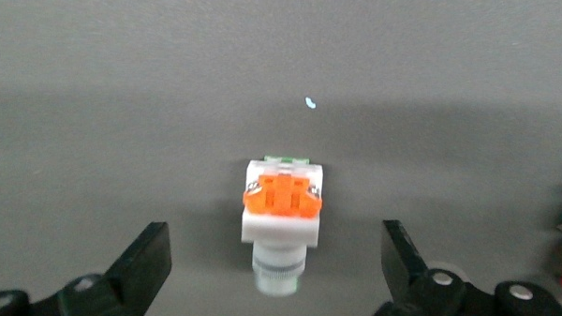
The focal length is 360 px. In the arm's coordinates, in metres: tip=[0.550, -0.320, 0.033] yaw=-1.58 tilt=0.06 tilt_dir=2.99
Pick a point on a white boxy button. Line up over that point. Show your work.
White boxy button: at (283, 228)
Spot straight below the gripper: (278, 235)
Offset right in the image ≈ 0.002 m
Offset up in the image ≈ 0.004 m
Image right, in the arm's axes = (cos(yaw), sin(yaw)) = (cos(-1.58), sin(-1.58)) = (-0.009, -1.000)
Image up, in the arm's axes = (-sin(yaw), cos(yaw)) = (1.000, -0.009)
Move = offset right × image right + offset up × image up = 0.002 × (-0.009, -1.000) + 0.004 × (1.000, -0.009) = (0.004, -0.002) m
New position = tip + move = (0.550, -0.320) + (0.004, -0.002) = (0.554, -0.322) m
Distance to move = √(0.004² + (-0.002)²) = 0.004 m
Lined up before the move (within 0.02 m)? 0.004 < 0.02, so yes
